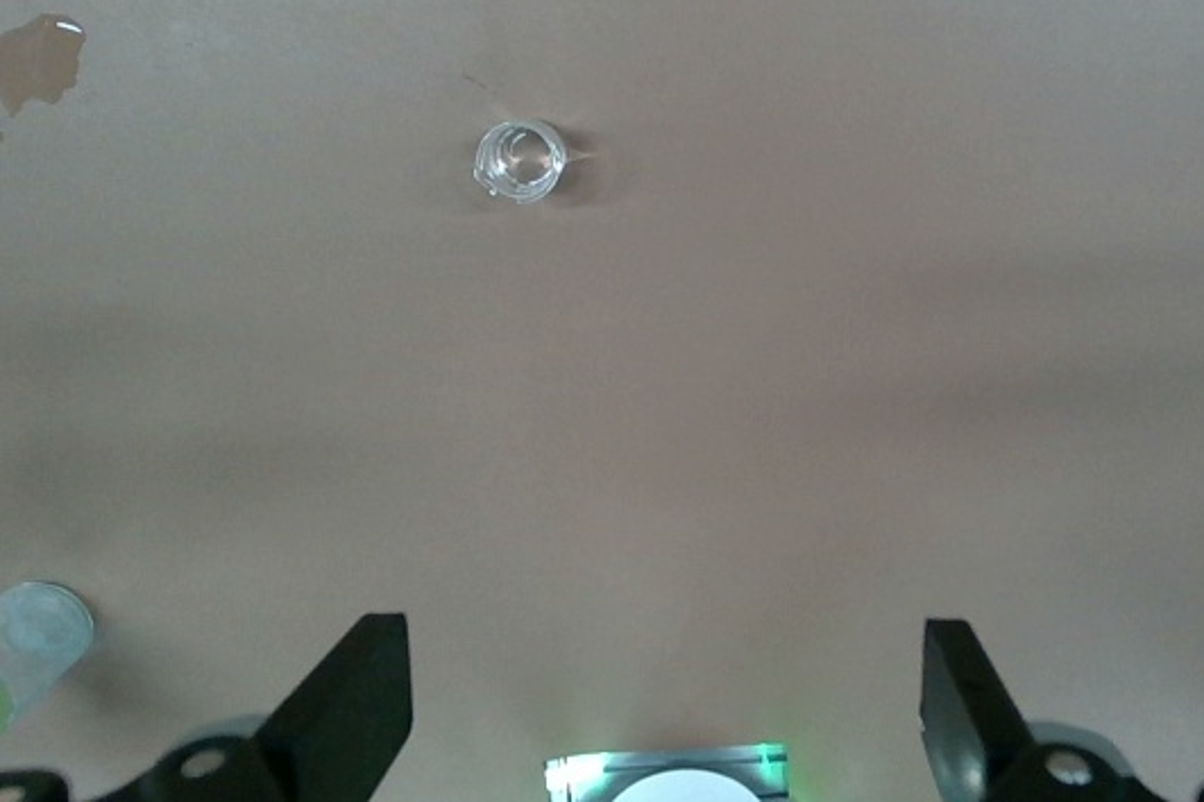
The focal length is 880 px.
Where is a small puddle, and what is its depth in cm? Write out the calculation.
Location: (41, 48)
Edge pixels: (43, 16), (43, 100)
Size in pixels = 100 − 16 = 84 px
Actual size ≈ 5.1 cm
Distance = focal length × actual size ÷ size in pixels = 880 × 5.1 ÷ 84 = 53.4 cm
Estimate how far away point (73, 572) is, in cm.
64.7
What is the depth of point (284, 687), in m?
0.683
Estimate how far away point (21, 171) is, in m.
0.565
